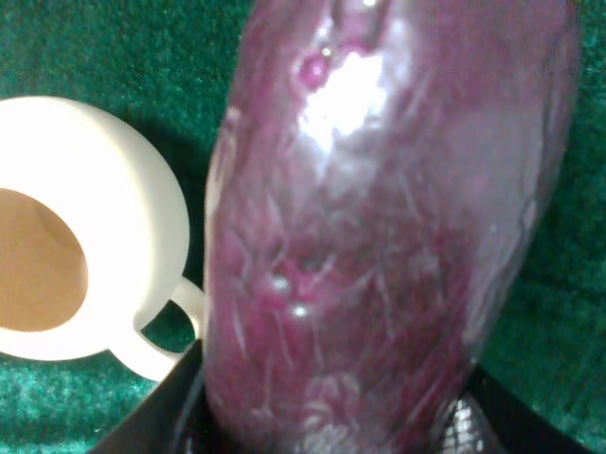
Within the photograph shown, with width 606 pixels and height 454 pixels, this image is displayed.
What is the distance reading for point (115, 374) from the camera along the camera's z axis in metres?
0.246

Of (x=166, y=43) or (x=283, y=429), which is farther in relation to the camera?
(x=166, y=43)

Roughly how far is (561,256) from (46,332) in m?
0.180

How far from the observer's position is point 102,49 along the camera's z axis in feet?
0.666

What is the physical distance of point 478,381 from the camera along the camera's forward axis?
0.088 m

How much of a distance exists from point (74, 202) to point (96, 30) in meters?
0.073

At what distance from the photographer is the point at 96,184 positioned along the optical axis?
0.542 ft

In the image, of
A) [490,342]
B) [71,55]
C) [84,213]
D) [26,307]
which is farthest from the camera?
[490,342]

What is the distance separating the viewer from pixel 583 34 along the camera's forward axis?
0.193m

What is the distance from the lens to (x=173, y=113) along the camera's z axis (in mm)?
208

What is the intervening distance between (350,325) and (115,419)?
0.694ft

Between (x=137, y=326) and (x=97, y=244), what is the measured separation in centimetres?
3.0

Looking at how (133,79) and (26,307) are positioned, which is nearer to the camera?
(26,307)

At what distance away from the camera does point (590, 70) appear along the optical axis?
19.6 centimetres

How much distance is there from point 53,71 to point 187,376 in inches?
6.21

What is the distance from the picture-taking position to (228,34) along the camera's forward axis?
0.199m

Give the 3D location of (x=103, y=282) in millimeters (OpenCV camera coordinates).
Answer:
(-59, 16, 169)

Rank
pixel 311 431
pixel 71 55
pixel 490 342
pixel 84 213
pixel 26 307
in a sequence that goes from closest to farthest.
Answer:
pixel 311 431
pixel 84 213
pixel 26 307
pixel 71 55
pixel 490 342

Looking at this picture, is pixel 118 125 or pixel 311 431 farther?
pixel 118 125

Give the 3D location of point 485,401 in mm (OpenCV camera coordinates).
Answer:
(26, 25, 83)

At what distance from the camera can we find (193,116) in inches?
8.19

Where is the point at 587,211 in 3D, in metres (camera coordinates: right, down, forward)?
(0.103, -0.006, 0.211)

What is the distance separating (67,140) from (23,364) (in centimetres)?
12.8
